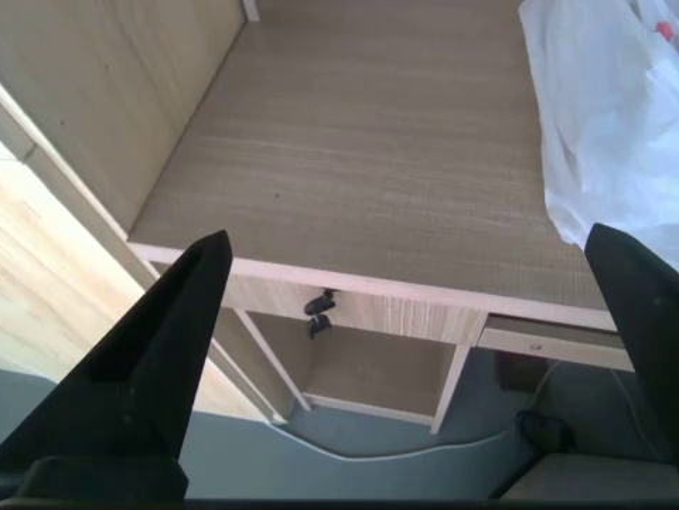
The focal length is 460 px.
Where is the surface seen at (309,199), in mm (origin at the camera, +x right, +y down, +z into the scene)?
(-27, -50, 414)

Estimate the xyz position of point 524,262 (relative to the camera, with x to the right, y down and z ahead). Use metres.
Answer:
(0.149, 0.006, 0.363)

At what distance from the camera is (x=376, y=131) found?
454 millimetres

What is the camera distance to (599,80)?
1.006 feet

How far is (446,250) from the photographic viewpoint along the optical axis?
1.228 feet

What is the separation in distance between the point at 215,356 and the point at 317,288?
0.28 meters

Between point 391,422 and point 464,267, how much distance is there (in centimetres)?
72.1

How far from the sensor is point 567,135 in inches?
13.34

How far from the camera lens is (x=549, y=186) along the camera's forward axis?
37.0 centimetres

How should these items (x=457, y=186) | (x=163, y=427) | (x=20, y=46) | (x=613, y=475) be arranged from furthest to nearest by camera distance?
(x=613, y=475) → (x=457, y=186) → (x=20, y=46) → (x=163, y=427)

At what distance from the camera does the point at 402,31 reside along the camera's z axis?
541 mm

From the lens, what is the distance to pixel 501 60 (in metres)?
0.50

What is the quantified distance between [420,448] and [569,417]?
1.087 ft

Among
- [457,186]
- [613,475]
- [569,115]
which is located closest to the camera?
[569,115]

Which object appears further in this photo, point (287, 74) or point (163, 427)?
point (287, 74)

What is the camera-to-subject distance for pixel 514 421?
96.6 centimetres

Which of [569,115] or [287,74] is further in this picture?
[287,74]

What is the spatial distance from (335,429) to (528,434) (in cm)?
41.4

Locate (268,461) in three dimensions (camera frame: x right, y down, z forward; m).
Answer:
(-0.154, 0.442, 0.978)

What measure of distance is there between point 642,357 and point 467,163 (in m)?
0.35

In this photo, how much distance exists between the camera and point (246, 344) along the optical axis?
69.8cm
